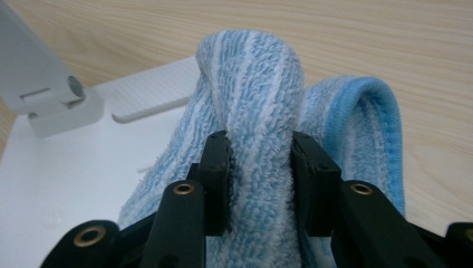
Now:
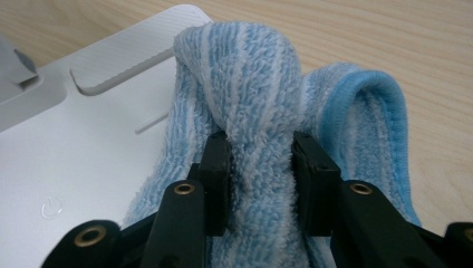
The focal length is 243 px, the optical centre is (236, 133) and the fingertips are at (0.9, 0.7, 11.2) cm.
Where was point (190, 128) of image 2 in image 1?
[193, 129]
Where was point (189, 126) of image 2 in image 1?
[191, 125]
